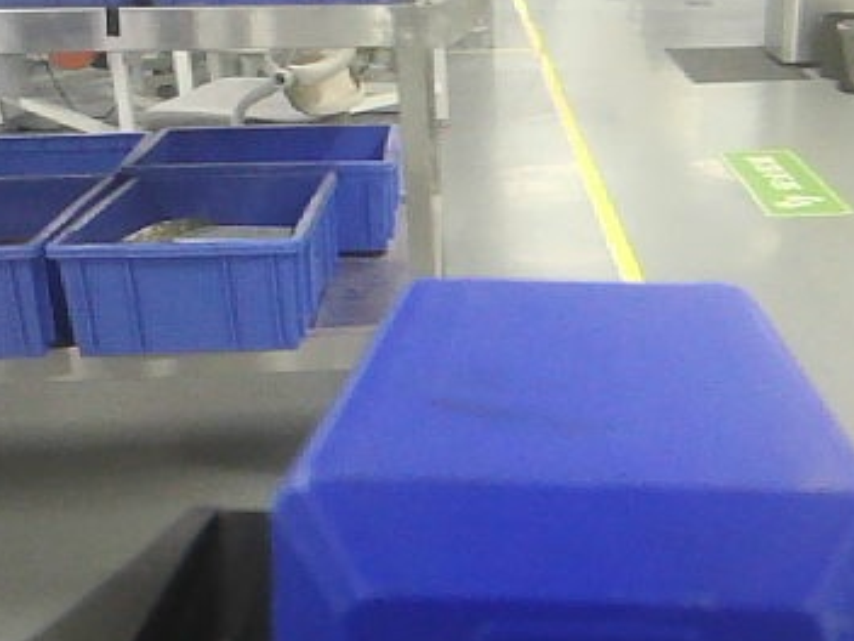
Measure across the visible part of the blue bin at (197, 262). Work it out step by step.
Actual size ~ 38.4 cm
Opposite edges: (57, 262), (333, 262)
Apparent size = 333 - 57 = 276 px
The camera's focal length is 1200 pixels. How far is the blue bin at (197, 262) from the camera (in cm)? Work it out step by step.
Distance = focal length * actual size / apparent size = 1200 * 38.4 / 276 = 167.0 cm
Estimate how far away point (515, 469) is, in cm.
8.1
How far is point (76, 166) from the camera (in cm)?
207.6
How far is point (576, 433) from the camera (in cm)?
8.6
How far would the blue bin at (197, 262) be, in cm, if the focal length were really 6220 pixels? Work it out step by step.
Distance = focal length * actual size / apparent size = 6220 * 38.4 / 276 = 865.4 cm
